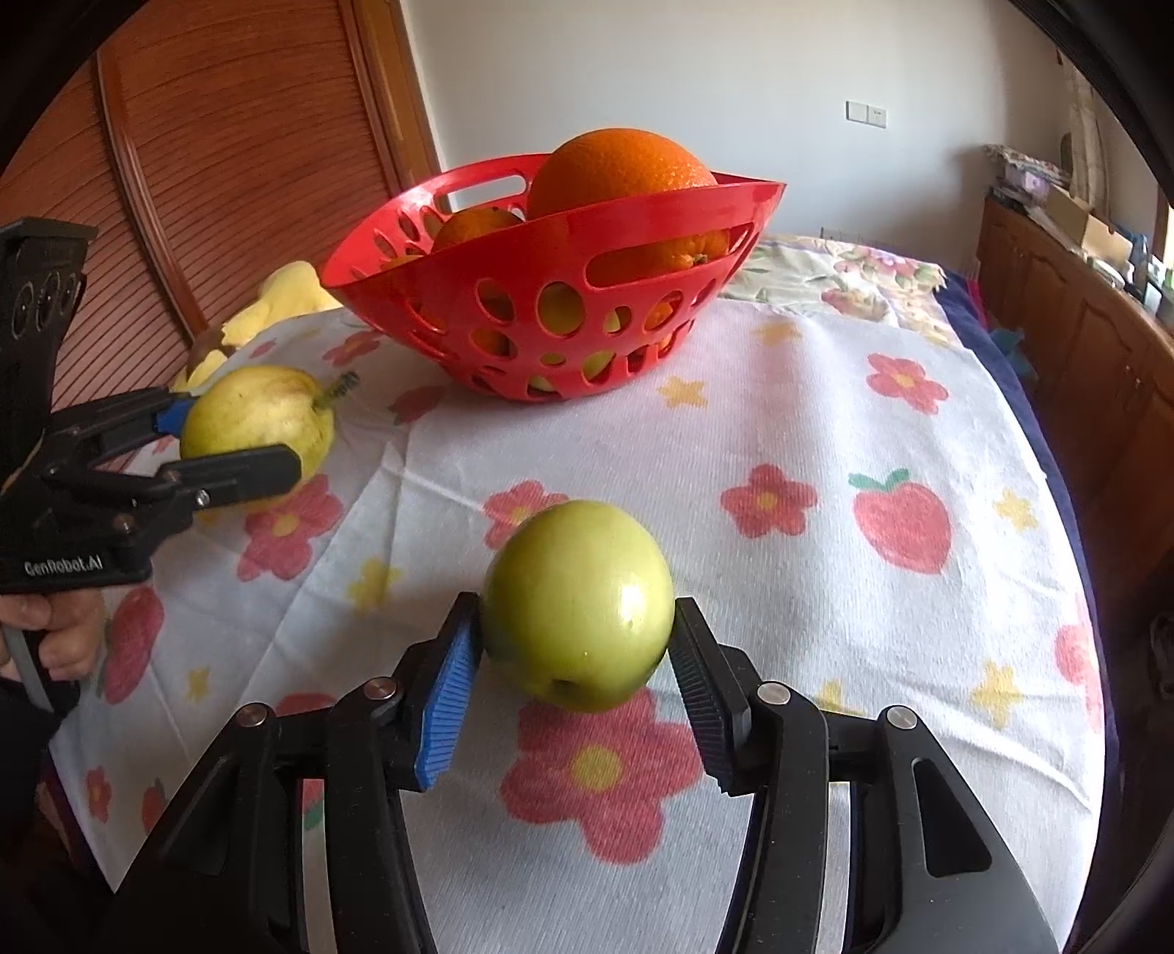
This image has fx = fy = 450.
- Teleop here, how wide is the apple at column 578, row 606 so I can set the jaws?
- 4.6 cm.
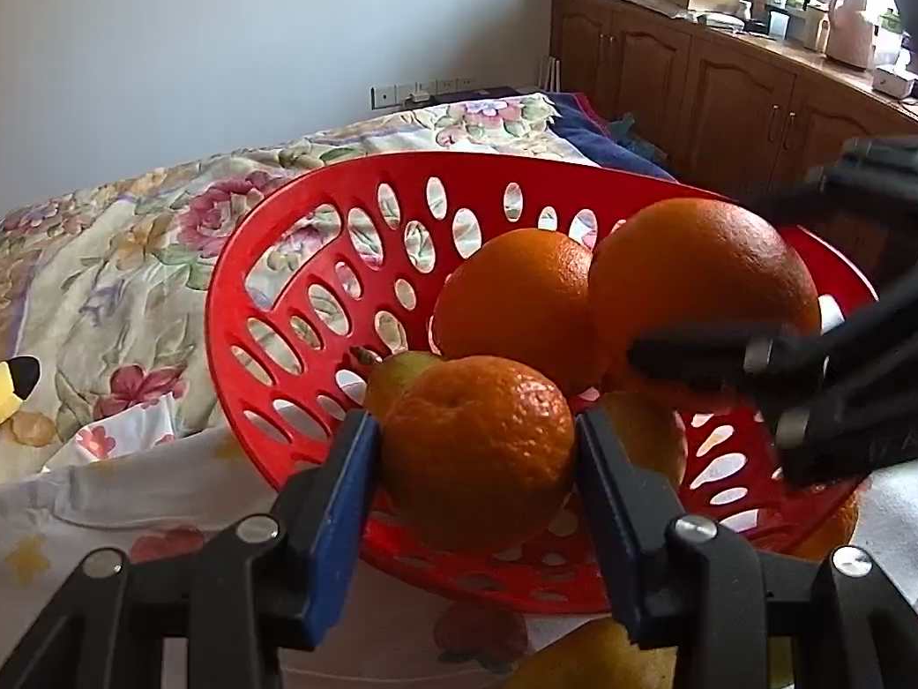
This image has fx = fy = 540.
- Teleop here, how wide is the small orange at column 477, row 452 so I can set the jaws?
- 3.8 cm.
